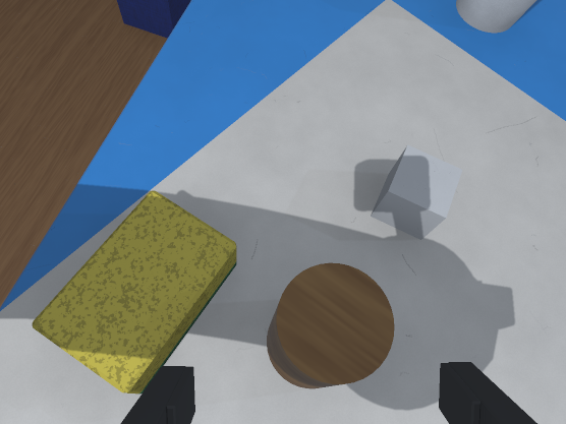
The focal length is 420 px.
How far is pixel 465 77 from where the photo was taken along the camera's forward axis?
1.112ft

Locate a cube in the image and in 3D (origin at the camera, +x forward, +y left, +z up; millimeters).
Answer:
[416,193], at (247, -79, 11)

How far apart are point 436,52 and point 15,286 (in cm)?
34.4

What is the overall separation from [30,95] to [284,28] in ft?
3.627

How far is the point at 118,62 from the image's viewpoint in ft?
4.120

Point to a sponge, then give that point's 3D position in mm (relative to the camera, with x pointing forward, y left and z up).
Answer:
[139,293], at (210, 71, -41)

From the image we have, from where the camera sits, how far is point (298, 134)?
301mm

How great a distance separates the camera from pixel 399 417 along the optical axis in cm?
23.0

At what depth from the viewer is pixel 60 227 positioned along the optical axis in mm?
257

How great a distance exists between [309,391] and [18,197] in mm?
1070

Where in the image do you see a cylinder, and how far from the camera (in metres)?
[330, 327], 0.177 metres

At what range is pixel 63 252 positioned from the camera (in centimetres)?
25.1

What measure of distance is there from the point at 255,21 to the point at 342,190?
0.162 m

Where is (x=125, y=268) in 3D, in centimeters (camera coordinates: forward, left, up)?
(21.5, 8.0, -2.9)

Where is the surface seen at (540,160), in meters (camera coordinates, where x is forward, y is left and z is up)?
(0.312, -0.192, 0.039)

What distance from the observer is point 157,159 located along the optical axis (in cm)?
28.2

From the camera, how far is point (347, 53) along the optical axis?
13.28 inches
